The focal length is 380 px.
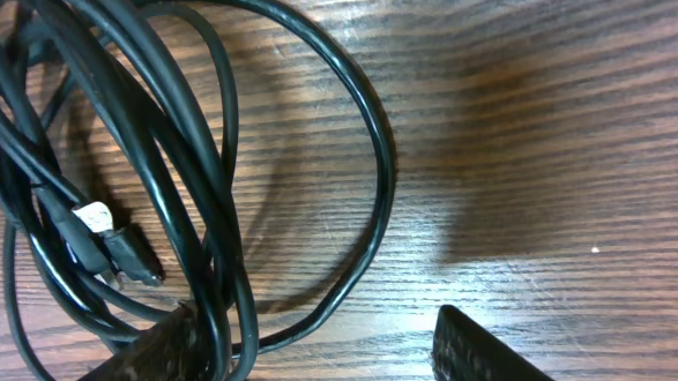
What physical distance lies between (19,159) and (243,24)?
8.0 centimetres

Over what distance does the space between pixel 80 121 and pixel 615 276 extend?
171 mm

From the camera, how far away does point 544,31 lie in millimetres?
84

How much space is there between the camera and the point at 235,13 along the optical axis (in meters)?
0.099

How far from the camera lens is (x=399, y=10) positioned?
0.089 metres

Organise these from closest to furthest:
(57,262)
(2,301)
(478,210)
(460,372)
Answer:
(460,372)
(478,210)
(57,262)
(2,301)

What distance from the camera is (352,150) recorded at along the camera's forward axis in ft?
0.346

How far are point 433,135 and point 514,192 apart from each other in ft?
0.085

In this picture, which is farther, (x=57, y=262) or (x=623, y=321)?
(x=57, y=262)

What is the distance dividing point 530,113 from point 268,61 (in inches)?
2.70

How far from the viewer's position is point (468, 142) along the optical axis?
0.319ft

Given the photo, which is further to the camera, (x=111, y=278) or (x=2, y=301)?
(x=2, y=301)

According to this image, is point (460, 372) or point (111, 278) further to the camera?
point (111, 278)

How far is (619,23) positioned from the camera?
80mm

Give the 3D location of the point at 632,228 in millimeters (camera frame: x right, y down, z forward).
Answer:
(73, 9, 95)

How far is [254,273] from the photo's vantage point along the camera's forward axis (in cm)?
13.1

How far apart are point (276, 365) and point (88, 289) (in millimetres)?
75

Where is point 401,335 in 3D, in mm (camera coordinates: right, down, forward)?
(21, 48, 126)

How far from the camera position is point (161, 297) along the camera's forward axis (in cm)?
14.8

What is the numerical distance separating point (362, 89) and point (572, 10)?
0.049m

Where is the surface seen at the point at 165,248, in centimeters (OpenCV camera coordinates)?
(-6.5, 2.2, 13.8)

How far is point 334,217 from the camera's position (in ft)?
0.378

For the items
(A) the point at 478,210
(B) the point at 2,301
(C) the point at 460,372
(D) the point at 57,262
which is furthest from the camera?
(B) the point at 2,301
